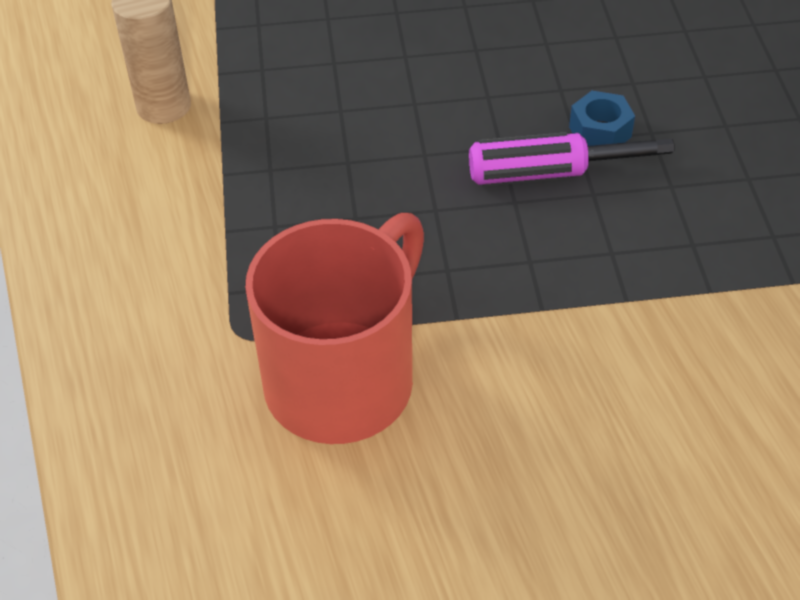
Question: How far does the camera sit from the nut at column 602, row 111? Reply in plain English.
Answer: It's about 73.7 cm away.

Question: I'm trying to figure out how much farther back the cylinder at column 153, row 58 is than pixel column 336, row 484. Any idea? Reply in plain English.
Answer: That's about 12.4 cm.

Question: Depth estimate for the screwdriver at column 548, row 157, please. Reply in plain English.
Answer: The screwdriver at column 548, row 157 sits about 69.4 cm away.

